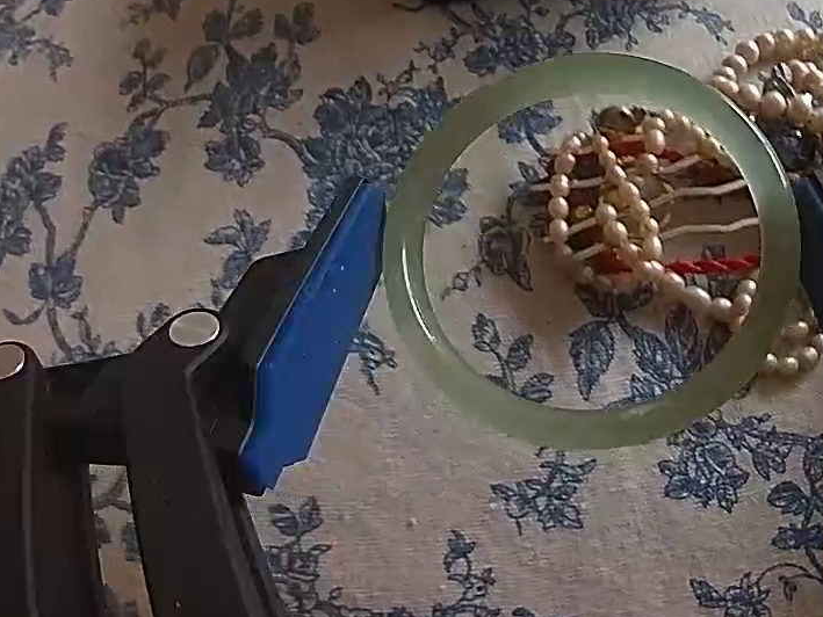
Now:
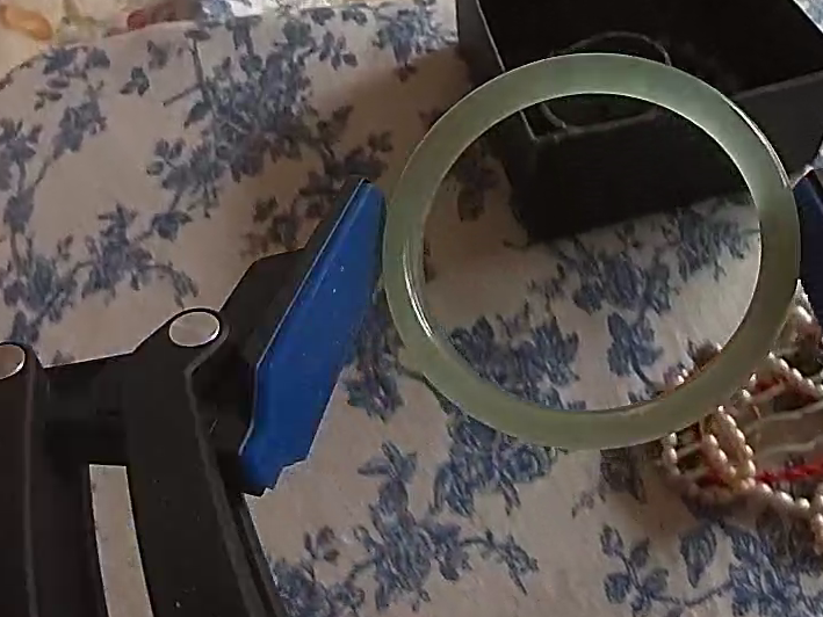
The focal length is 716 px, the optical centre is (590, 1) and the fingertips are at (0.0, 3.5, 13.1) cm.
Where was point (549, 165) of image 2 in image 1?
out of view
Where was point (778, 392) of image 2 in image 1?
[691, 164]
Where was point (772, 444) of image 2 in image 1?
[684, 225]
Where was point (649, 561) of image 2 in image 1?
[530, 363]
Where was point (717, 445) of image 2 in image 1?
[617, 218]
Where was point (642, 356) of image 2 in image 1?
[537, 123]
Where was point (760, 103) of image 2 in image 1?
out of view
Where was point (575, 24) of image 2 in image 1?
out of view
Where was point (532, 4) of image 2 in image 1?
out of view
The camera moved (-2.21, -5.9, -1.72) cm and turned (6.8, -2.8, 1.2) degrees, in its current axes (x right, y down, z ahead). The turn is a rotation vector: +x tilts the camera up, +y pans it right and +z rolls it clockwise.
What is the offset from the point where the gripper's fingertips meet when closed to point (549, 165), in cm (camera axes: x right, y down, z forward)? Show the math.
Match in image 1: out of view, so can't triangulate
Depth by eye ≈ 22.7 cm
Right of the camera = (x - centre x) * depth / focal length = (549 - 590) * 22.7 / 716 = -1.3 cm
Down from the camera = (y - centre y) * depth / focal length = (165 - 1) * 22.7 / 716 = 5.2 cm
Offset = (right, down, depth) - fingertips = (-1.3, 5.2, 22.7) - (0.0, 3.5, 13.1) = (-1.3, 1.7, 9.6) cm
Between the fingers? no
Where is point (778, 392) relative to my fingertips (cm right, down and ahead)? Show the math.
Match in image 1: (691, 164)
Lens distortion: too large to triangulate
Depth by eye ≈ 19.5 cm
Right of the camera ≈ 5.9 cm
Down from the camera ≈ 12.3 cm
Offset = (right, down, depth) - fingertips = (5.9, 12.3, 19.5) - (0.0, 3.5, 13.1) = (5.9, 8.8, 6.4) cm
Between the fingers? no
